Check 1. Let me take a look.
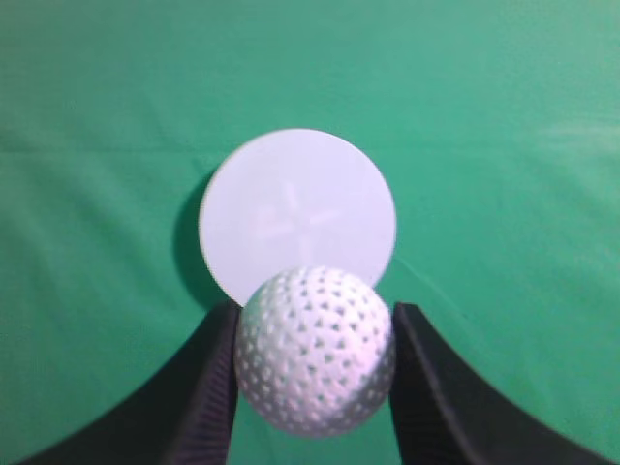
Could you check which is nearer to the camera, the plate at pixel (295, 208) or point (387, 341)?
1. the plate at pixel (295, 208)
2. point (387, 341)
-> 2.
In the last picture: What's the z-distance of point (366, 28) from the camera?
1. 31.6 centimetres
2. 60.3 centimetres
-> 1.
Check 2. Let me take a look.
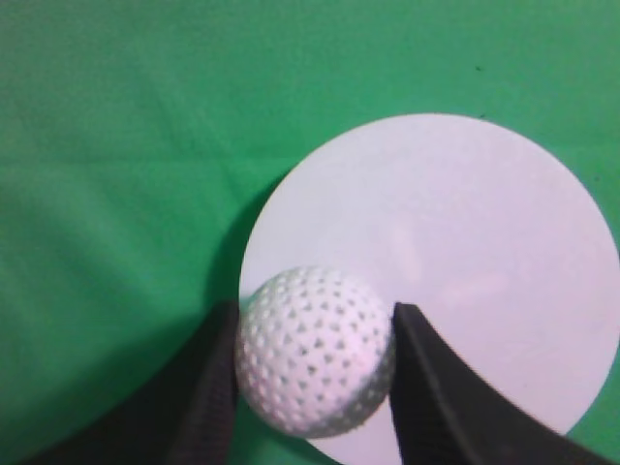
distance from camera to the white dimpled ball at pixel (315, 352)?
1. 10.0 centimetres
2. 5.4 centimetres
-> 1.
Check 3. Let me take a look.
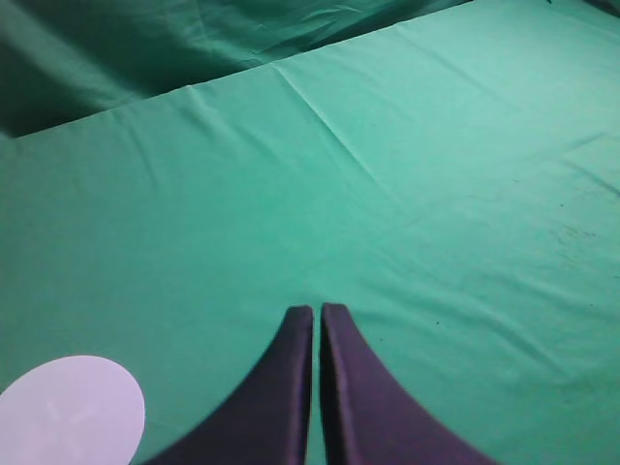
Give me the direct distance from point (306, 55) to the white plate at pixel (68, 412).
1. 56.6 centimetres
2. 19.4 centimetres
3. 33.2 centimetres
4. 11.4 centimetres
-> 1.
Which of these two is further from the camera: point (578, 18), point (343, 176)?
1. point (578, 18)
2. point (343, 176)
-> 1.
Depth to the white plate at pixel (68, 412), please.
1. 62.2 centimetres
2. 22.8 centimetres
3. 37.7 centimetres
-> 3.
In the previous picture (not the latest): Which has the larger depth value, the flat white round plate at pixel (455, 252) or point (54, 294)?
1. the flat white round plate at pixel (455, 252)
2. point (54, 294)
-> 2.
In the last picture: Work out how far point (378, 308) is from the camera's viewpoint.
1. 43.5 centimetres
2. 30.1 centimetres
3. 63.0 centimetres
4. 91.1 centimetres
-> 1.
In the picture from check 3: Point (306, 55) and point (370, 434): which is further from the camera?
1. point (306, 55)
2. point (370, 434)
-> 1.
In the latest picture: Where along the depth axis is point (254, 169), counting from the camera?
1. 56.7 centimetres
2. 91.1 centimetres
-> 1.
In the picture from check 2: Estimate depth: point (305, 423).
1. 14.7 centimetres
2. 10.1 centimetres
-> 2.
